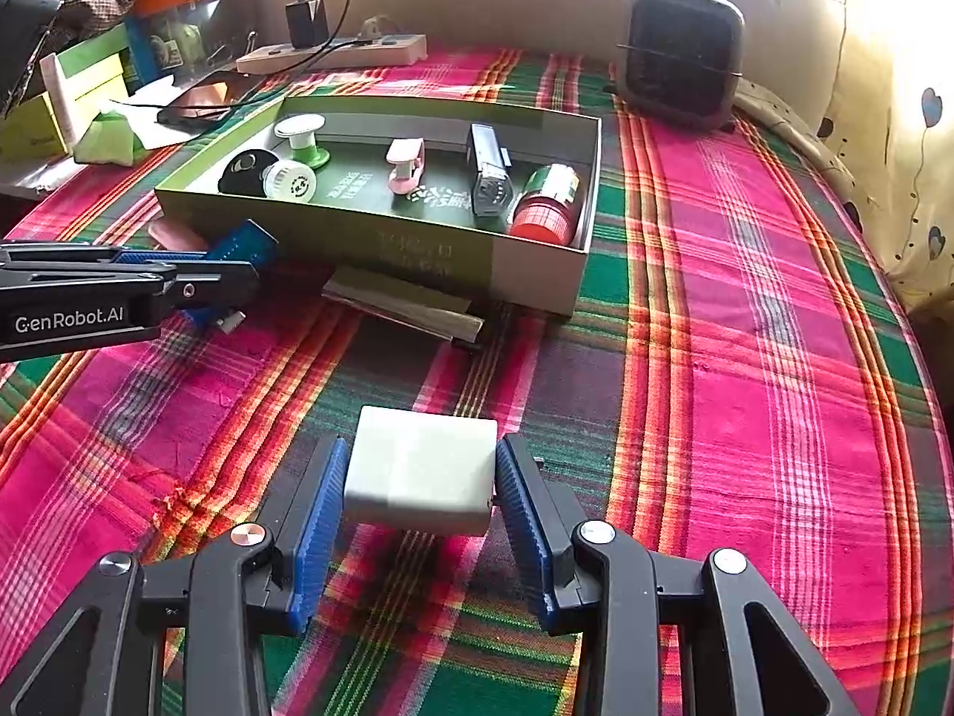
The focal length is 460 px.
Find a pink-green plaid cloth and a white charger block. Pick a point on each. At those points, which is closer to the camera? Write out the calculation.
Pink-green plaid cloth: at (753, 354), depth ~ 16.9 cm
White charger block: at (420, 471), depth ~ 11.8 cm
Comparison: 11.8 < 16.9
Answer: white charger block
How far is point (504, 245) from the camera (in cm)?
17.8
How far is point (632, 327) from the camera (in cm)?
18.5
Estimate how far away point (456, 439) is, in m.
0.12
